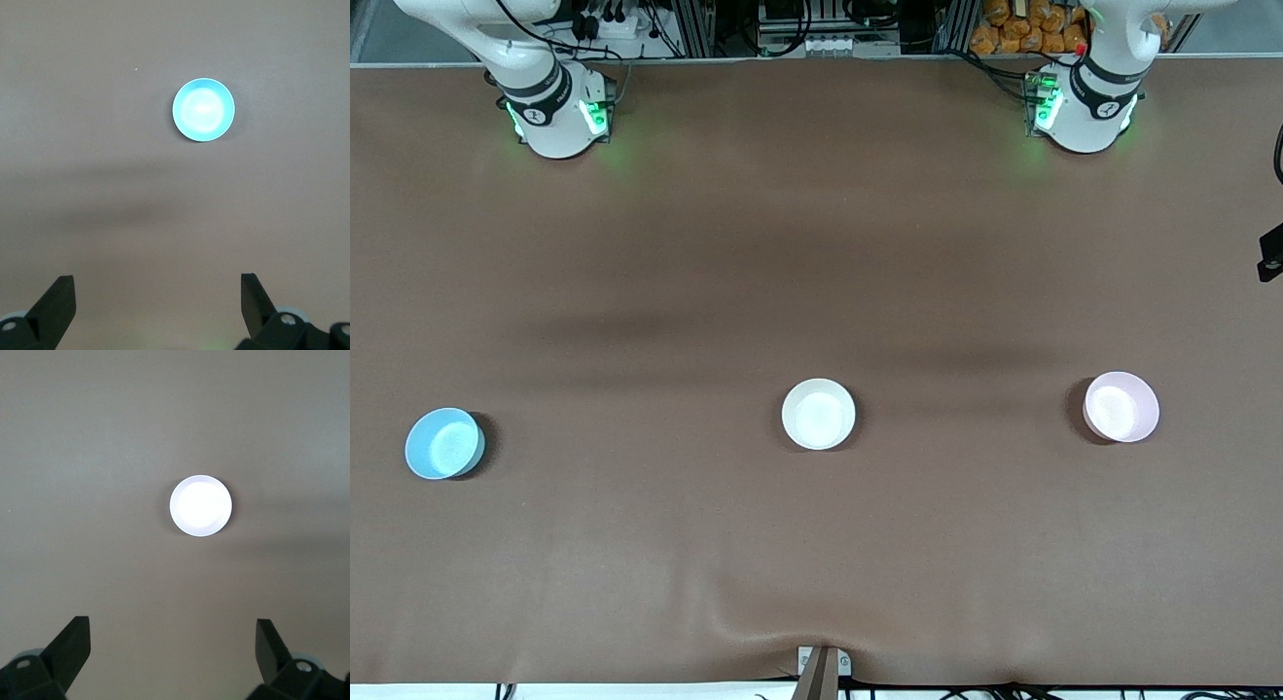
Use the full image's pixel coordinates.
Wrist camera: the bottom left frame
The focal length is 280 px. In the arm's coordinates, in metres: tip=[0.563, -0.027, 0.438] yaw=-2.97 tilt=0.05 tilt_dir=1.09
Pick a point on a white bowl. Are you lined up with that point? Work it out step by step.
White bowl: pixel (201, 505)
Where the gripper would land: (192, 531)
Gap right in the image ~ 0.017 m
Gap up in the image ~ 0.053 m
Image right, in the arm's axes = (cos(yaw), sin(yaw)) = (cos(-2.97), sin(-2.97)) = (-0.985, -0.171)
Image up, in the arm's axes = (-sin(yaw), cos(yaw)) = (0.171, -0.985)
Move = gap right * image right + gap up * image up = 0.017 * (-0.985, -0.171) + 0.053 * (0.171, -0.985) = (-0.008, -0.055) m
Target = tip + move = (0.563, -0.027) + (-0.008, -0.055) = (0.555, -0.082) m
Length of the move = sqrt((-0.008)**2 + (-0.055)**2) = 0.056 m
Lined up (within 0.02 m)? 0.056 >= 0.02, so no
